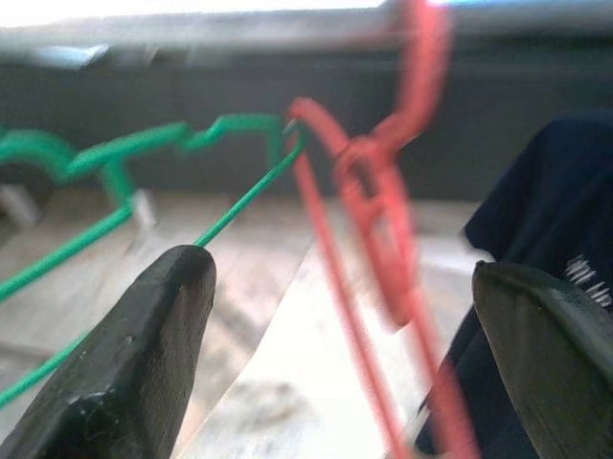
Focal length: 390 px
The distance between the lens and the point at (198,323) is 89 millimeters.
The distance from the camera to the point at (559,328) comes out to 68 millimeters.
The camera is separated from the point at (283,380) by 884 millimeters.
